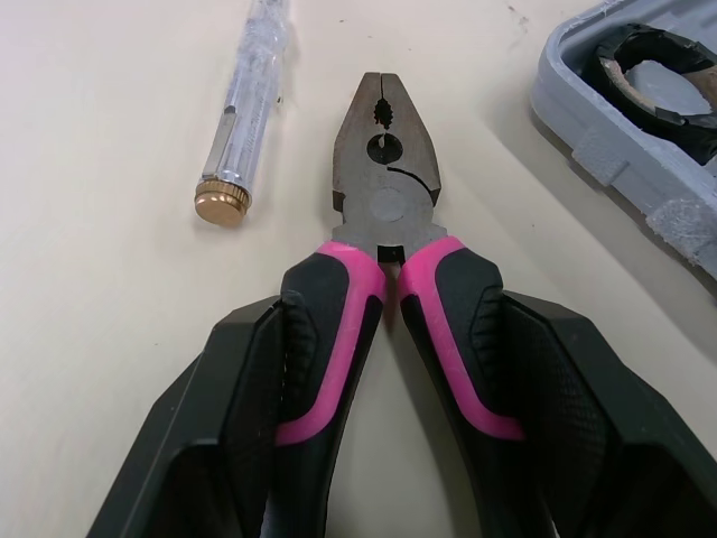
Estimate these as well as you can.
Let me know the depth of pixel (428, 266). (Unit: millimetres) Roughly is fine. 90 mm
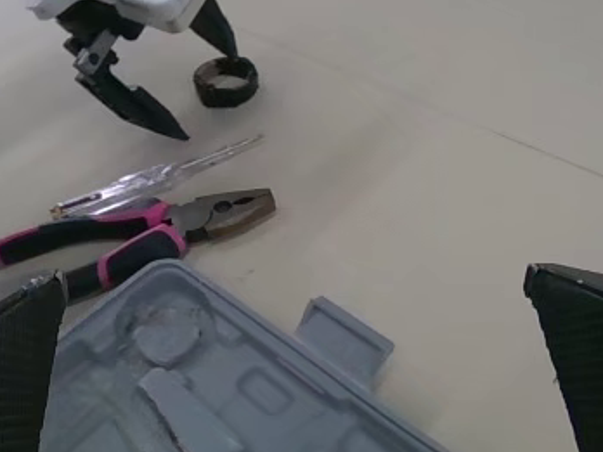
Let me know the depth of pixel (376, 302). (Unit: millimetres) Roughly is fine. 305 mm
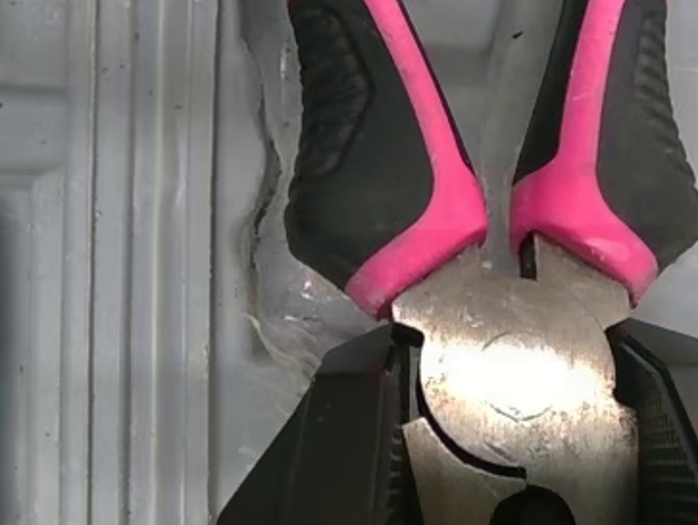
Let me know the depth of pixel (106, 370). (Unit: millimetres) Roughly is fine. 101 mm
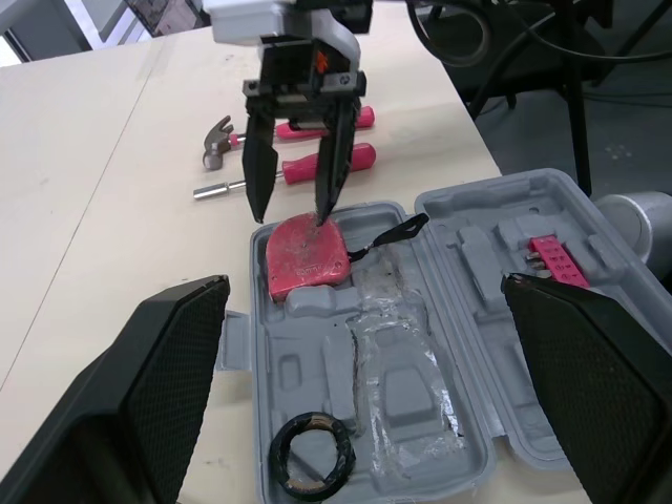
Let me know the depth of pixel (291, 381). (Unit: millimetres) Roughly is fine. 241 mm
